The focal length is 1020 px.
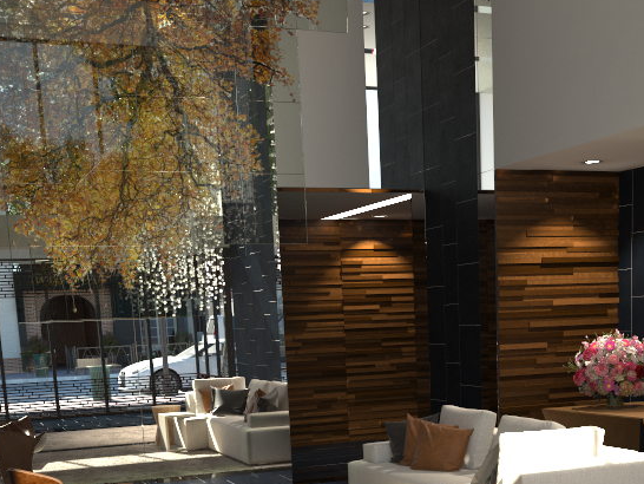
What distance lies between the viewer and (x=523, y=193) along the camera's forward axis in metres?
9.25

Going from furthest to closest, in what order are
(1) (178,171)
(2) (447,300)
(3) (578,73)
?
(2) (447,300), (1) (178,171), (3) (578,73)

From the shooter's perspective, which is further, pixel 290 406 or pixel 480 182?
pixel 290 406

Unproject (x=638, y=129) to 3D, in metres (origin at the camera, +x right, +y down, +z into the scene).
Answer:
(2.20, -0.76, 7.41)

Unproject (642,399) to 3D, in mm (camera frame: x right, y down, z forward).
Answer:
(2919, 1381, 9125)

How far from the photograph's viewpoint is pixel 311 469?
35.4 ft

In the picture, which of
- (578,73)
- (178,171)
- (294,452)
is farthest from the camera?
(294,452)

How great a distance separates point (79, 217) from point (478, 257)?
11.4ft

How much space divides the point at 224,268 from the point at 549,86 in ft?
10.7

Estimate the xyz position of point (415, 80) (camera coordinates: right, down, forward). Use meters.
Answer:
(0.91, -1.49, 10.50)

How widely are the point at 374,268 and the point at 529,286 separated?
14.1ft

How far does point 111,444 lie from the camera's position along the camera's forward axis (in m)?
9.16

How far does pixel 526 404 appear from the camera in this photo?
9136 millimetres

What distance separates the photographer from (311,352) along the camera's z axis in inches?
511

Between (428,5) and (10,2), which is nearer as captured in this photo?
(10,2)

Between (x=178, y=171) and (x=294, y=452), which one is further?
(x=294, y=452)

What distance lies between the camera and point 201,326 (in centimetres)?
955

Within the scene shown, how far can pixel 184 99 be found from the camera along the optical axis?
8.74m

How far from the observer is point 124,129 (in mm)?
8544

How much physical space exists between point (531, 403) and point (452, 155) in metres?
2.42

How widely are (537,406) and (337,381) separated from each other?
4.33 meters

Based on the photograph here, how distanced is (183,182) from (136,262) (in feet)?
2.47

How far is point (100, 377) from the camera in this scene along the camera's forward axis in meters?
9.19
